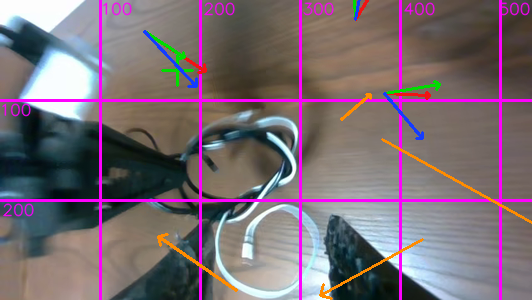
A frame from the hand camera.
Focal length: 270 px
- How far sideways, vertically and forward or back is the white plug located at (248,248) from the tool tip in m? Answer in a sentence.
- It needs 0.019 m left, 0.179 m down and 0.179 m forward.
